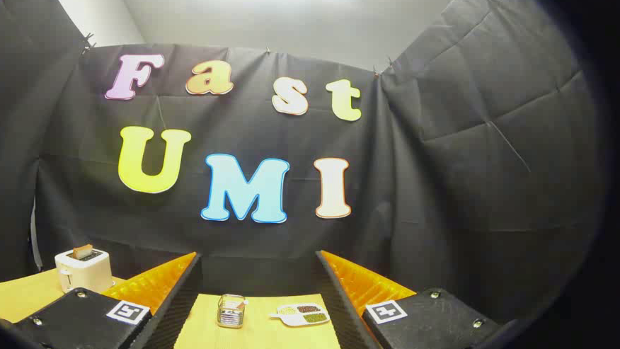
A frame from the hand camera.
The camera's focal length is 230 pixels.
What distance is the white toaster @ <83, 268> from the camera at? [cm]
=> I'd say 35.4 centimeters.
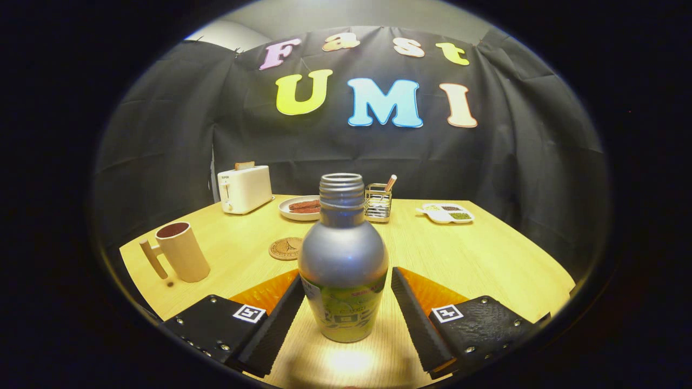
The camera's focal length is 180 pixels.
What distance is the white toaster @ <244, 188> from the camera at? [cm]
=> I'd say 52.9 centimeters.
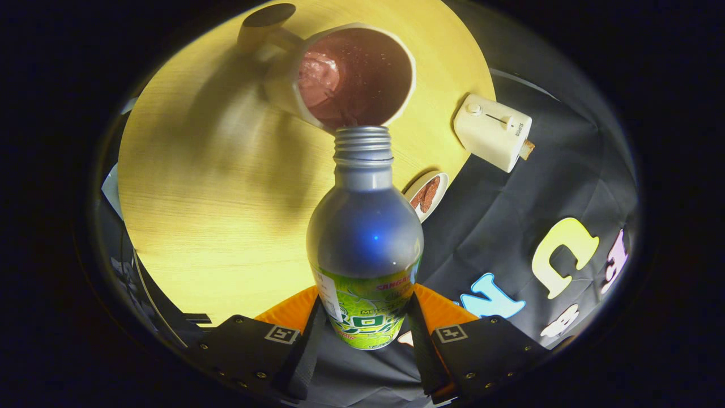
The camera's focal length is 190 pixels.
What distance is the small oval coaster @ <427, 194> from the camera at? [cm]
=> I'd say 47.1 centimeters.
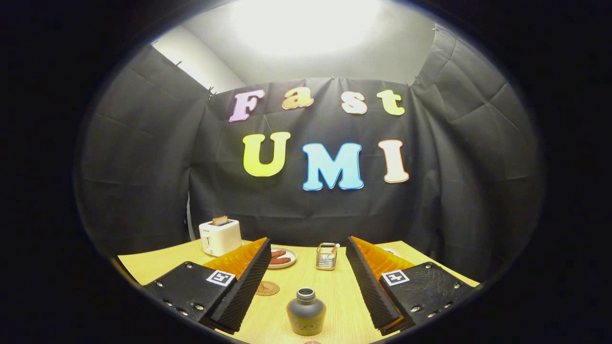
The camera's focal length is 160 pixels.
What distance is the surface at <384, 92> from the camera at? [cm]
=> I'd say 88.0 centimeters.
